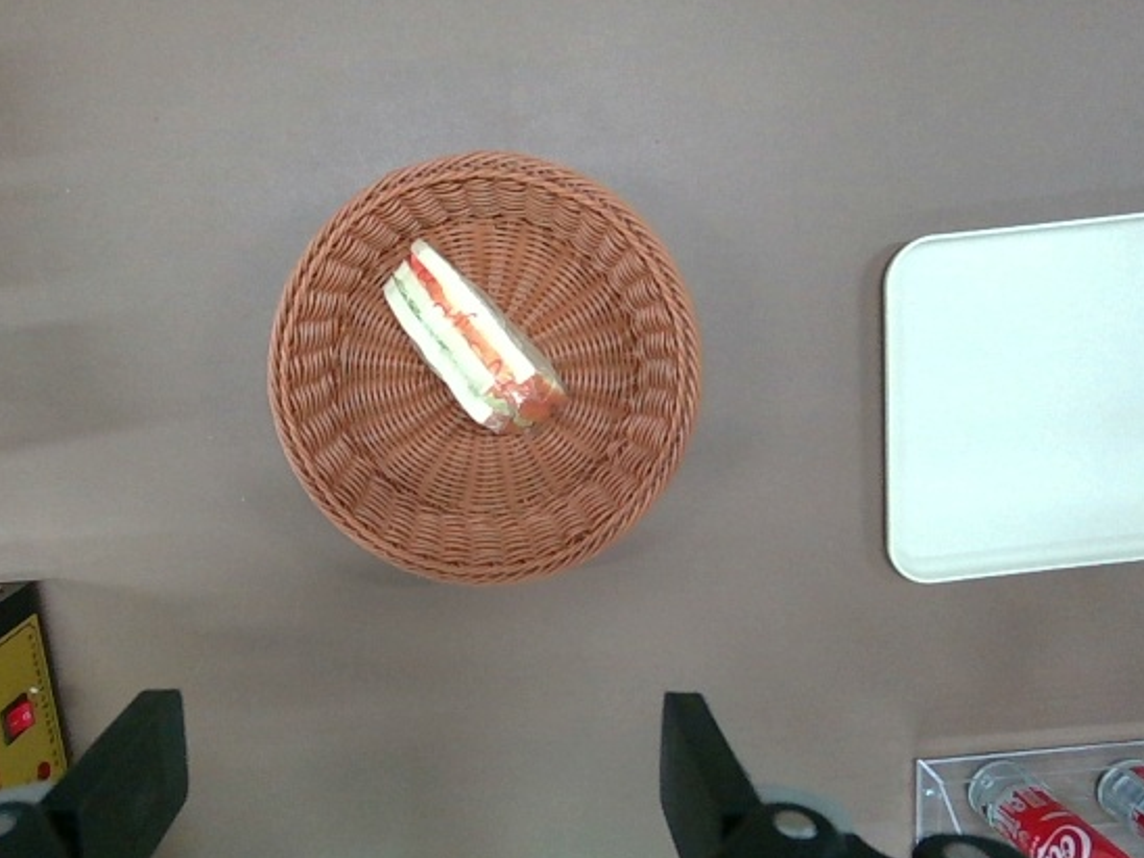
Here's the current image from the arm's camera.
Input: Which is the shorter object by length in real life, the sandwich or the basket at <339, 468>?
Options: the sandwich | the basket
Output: the sandwich
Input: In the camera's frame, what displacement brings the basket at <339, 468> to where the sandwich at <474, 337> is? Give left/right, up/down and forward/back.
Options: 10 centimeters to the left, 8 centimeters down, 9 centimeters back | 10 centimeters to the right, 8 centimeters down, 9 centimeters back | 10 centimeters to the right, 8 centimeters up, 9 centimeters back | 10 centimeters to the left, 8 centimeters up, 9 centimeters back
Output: 10 centimeters to the right, 8 centimeters up, 9 centimeters back
